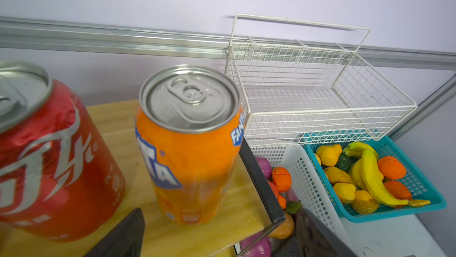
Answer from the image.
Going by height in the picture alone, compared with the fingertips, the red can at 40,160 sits higher.
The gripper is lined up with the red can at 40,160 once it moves 8.3 centimeters to the left and 3.6 centimeters up.
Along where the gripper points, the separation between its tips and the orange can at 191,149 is 0.7 centimeters.
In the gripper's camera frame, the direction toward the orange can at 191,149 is up.
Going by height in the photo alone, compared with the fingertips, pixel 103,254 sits lower.
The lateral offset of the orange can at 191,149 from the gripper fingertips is 1.4 centimeters to the left.
